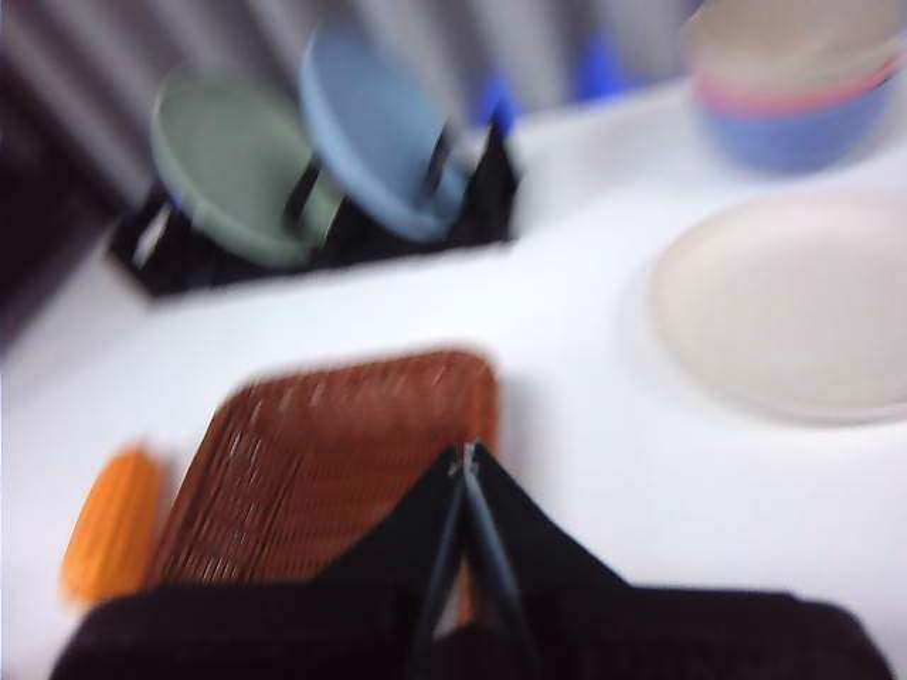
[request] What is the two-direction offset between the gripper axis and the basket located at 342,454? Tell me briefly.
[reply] Go 8.5 centimetres left and 16.2 centimetres down.
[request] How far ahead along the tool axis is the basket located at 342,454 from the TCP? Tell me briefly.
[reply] Still 27.8 centimetres.
